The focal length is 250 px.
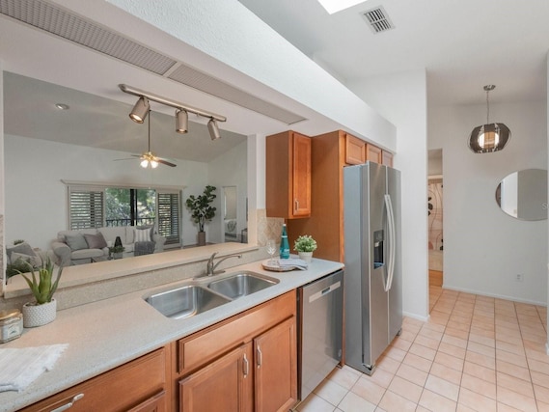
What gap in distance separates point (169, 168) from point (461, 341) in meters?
7.20

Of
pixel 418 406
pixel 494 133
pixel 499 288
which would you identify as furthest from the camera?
pixel 499 288

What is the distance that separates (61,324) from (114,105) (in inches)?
161

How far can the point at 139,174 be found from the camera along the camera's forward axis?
21.5ft

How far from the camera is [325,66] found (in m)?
2.88

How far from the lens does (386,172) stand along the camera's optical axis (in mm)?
2222

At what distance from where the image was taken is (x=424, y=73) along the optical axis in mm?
2870

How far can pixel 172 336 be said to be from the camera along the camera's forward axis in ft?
3.27

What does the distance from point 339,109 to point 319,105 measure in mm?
307

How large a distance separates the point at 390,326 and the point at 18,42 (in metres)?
3.02

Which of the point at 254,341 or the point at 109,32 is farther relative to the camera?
the point at 254,341

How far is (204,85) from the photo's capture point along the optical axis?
1306 mm

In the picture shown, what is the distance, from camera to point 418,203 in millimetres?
2917

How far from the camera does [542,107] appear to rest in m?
3.33

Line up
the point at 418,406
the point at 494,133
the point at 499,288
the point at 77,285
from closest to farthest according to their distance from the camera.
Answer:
the point at 77,285
the point at 418,406
the point at 494,133
the point at 499,288

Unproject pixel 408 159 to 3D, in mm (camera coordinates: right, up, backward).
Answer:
(1605, 556, -2976)

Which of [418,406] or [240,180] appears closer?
[418,406]

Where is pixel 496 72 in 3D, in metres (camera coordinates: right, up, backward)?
(2.49, 1.50, -2.80)

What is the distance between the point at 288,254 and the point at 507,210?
3.48 meters

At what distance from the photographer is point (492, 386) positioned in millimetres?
1864

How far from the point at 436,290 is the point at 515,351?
163cm

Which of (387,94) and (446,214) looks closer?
(387,94)

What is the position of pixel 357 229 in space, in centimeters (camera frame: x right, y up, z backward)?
(68, -19, -204)
